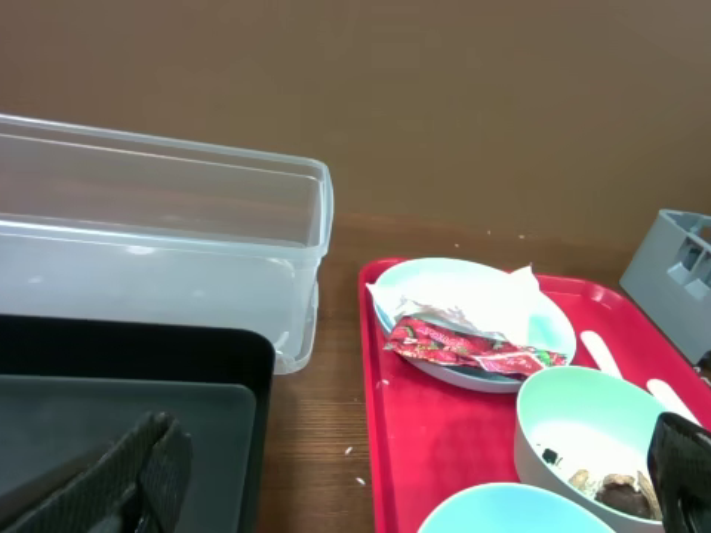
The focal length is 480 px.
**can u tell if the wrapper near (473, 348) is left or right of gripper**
Pretty sure it's right.

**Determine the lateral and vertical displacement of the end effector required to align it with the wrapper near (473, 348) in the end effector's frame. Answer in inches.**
You'd move 1.6 inches right and 5.5 inches down.

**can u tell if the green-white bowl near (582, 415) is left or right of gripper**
Pretty sure it's right.

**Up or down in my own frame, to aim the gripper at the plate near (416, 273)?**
Go down.

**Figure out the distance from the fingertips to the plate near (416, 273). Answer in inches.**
Distance is 15.2 inches.

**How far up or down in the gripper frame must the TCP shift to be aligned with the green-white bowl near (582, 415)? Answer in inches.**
Move 6.8 inches down.

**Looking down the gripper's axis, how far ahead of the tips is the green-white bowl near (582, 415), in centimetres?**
19.0 centimetres along the approach axis.

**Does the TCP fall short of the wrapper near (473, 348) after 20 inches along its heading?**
no

